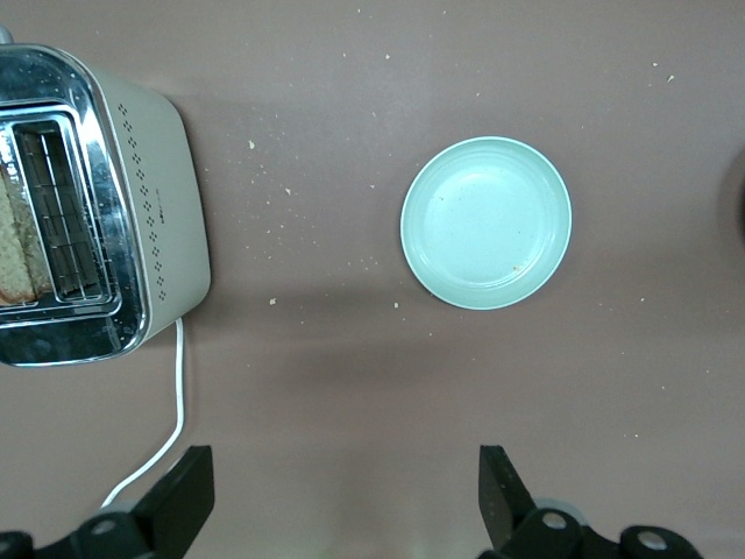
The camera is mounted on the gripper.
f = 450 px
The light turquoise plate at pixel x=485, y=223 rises 17 mm from the table.
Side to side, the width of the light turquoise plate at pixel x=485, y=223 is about 197 mm.
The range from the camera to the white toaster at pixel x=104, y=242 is 352 mm.
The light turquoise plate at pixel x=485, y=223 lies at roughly 533 mm from the camera.
